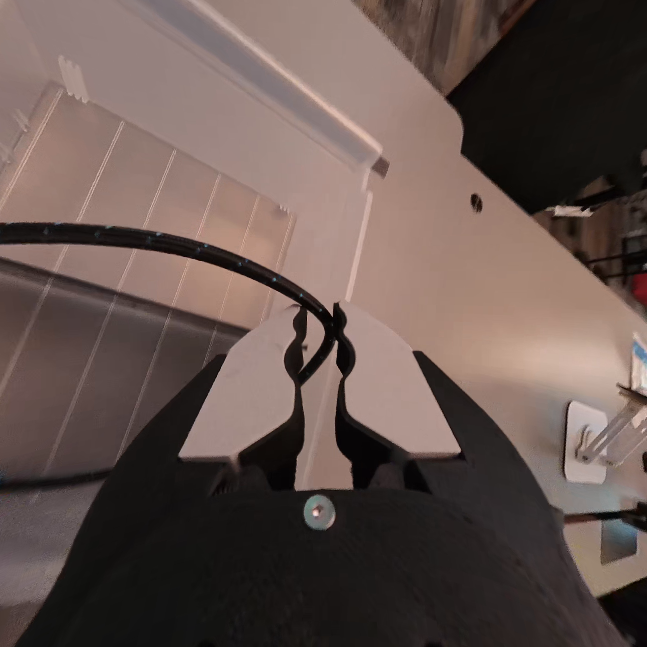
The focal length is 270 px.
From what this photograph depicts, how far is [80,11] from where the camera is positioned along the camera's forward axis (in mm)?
139

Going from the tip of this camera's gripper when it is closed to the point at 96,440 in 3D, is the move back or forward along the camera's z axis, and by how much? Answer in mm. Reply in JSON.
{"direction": "forward", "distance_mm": 36}

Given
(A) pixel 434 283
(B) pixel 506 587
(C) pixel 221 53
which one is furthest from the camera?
(A) pixel 434 283

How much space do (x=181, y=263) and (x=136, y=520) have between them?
196mm

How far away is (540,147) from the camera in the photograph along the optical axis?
56.8cm

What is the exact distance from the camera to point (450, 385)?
8.2cm

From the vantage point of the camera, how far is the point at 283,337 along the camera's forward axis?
0.103 metres

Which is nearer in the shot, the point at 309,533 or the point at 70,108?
the point at 309,533

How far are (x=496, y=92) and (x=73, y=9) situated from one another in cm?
60.2

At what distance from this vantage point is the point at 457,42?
1.660 metres

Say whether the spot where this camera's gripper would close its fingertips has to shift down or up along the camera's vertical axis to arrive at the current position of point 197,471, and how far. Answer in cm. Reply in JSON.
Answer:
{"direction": "down", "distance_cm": 4.0}

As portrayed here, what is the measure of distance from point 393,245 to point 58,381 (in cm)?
32.5

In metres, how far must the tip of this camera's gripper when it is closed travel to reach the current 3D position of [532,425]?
0.590

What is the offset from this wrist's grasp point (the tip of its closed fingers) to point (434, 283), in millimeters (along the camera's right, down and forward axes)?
(148, -45, 216)

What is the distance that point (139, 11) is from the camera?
0.443 ft

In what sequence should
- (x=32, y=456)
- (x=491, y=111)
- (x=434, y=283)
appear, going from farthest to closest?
(x=491, y=111) → (x=434, y=283) → (x=32, y=456)

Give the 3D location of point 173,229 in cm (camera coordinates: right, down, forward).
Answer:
(-11.6, -7.2, 20.9)

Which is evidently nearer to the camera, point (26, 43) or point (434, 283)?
point (26, 43)

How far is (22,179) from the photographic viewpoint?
0.558 ft

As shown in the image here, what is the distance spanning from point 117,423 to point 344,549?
0.673ft

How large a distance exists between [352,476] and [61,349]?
10.50 inches

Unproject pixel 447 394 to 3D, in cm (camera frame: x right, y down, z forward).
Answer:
(3.6, 2.1, 7.9)

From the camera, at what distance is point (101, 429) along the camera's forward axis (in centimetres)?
18.3

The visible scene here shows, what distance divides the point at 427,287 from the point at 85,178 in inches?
13.66

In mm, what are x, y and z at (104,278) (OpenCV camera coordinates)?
(-151, -31, 188)

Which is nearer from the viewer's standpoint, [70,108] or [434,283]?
[70,108]

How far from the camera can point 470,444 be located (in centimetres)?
6.6
